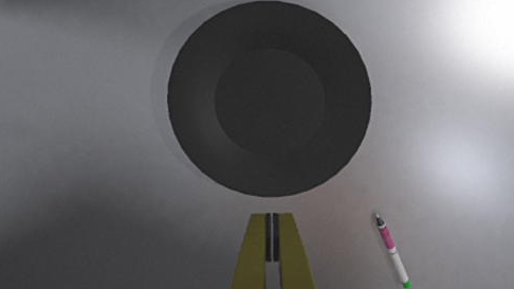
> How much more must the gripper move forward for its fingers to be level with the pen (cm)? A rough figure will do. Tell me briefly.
Roughly 18 cm ahead of the tips.
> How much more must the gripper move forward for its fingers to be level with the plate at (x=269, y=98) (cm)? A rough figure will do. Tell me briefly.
Roughly 19 cm ahead of the tips.
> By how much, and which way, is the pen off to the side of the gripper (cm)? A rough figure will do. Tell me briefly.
Best guess: 14 cm right.
